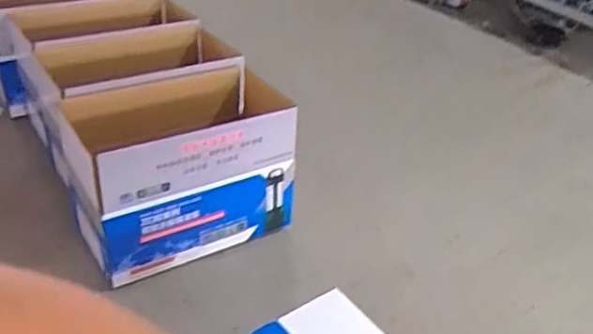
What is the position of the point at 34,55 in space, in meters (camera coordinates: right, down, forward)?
(-0.522, -0.221, 1.217)

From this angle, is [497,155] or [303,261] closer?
[303,261]

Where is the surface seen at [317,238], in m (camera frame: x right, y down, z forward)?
(0.045, 0.153, 1.302)

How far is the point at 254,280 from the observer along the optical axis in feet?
4.21

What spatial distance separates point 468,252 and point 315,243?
12.79 inches

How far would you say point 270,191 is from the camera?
1.20 meters

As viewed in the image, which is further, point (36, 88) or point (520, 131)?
point (520, 131)

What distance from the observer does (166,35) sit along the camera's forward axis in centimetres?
126.4

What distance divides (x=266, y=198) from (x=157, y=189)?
0.24 meters

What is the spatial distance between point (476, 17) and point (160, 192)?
1720mm

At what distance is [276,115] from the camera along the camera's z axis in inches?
43.50

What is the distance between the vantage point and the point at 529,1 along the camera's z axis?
2214mm

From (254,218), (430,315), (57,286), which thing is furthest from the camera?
(254,218)

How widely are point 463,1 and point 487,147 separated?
0.98 m

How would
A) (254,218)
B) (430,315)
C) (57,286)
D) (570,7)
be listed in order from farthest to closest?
(570,7) → (254,218) → (430,315) → (57,286)

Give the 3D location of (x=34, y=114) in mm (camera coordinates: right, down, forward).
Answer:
(-606, -120, 1412)

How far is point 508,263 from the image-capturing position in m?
1.31

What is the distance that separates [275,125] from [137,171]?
0.26 meters

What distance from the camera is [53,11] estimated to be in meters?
1.29

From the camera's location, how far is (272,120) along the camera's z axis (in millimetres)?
1100

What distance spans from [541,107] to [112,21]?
127.9 cm

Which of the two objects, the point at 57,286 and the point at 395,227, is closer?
the point at 57,286

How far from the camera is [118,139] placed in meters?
1.21
